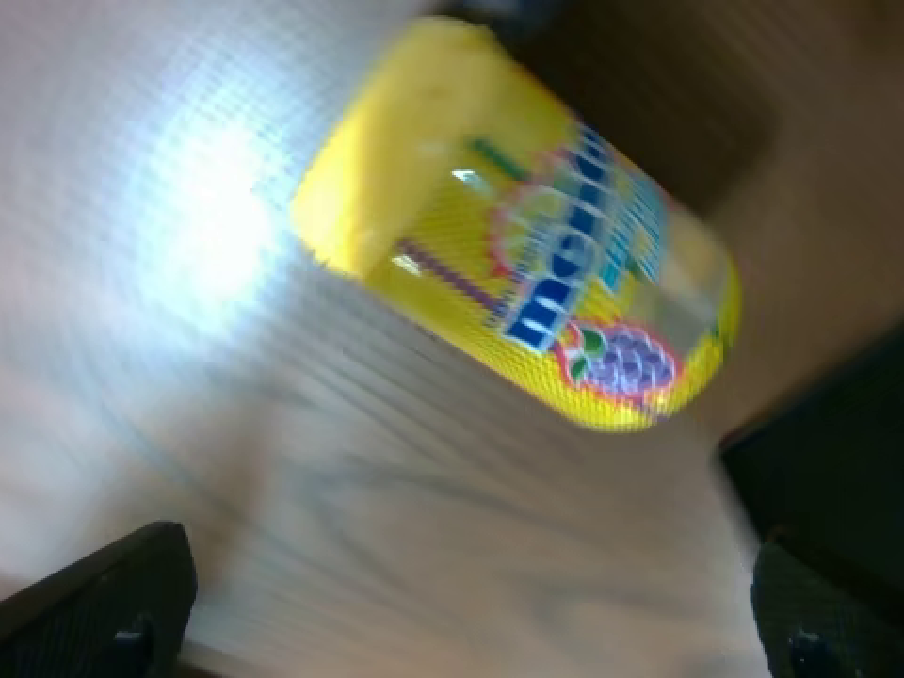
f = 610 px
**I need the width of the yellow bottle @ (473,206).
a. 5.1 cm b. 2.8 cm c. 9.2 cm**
a

